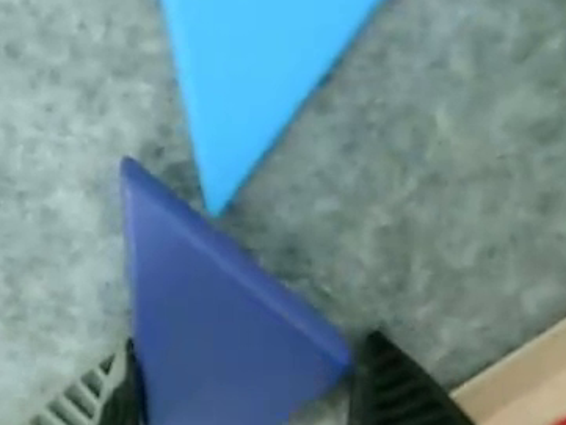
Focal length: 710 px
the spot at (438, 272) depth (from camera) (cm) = 11.5
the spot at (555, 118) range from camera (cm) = 10.8
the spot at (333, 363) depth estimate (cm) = 11.1
